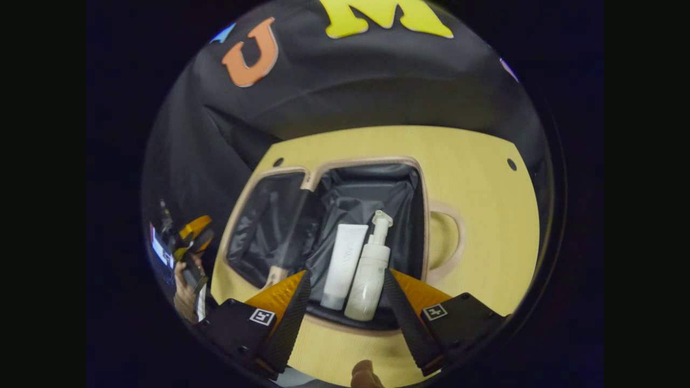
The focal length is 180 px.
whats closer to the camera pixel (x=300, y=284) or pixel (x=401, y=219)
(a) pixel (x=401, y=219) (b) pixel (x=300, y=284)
b
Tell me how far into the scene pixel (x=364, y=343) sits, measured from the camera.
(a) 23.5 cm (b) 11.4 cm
a
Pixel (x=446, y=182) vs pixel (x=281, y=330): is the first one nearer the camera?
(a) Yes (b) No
b
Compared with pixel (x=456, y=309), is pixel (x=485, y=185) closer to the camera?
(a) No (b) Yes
a
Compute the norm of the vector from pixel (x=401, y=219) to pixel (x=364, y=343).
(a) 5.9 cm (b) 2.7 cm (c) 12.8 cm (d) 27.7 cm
d
